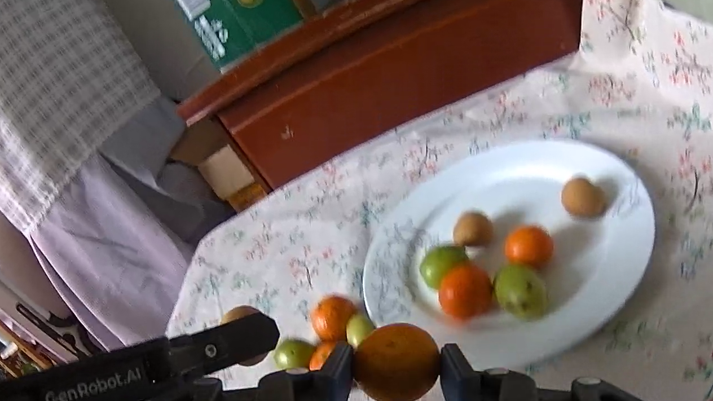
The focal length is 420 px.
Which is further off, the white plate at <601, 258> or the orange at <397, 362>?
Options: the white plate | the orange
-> the white plate
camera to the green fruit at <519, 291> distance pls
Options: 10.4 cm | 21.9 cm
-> 21.9 cm
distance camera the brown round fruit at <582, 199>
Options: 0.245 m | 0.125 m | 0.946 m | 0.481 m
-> 0.245 m
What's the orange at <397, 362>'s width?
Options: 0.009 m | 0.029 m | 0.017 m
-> 0.029 m
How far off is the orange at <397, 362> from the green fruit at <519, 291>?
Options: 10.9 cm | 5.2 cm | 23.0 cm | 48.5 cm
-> 10.9 cm
